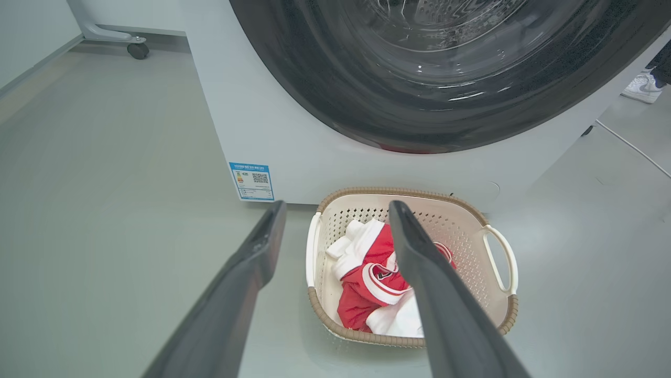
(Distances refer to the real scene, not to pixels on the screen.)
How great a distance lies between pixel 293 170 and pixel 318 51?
0.726 ft

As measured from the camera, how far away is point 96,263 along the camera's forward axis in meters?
0.46

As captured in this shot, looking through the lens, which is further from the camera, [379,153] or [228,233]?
[228,233]

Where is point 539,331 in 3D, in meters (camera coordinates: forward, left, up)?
(0.499, -0.413, -0.266)

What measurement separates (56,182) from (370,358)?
774 mm

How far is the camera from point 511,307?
348mm

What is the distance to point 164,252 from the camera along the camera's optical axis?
1.610 ft

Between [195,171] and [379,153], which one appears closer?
[379,153]

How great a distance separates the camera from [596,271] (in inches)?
24.17

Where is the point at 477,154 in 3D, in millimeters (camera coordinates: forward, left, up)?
(440, -244, 80)

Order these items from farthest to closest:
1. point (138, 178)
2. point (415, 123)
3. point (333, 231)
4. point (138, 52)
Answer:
point (138, 52)
point (138, 178)
point (333, 231)
point (415, 123)

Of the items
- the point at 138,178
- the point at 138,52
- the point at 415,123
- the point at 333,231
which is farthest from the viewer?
the point at 138,52

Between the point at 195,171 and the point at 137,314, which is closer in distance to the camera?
the point at 137,314

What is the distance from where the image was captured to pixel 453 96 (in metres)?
0.35

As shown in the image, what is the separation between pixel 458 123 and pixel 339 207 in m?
0.23

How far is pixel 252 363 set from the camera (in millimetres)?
401

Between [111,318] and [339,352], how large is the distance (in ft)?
1.28

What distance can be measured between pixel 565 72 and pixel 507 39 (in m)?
0.09

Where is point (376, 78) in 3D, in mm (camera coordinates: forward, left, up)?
(329, -51, 158)

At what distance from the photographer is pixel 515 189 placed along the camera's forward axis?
0.53 meters

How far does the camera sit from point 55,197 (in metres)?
0.52

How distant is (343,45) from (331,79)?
0.04 meters

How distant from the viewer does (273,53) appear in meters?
0.29
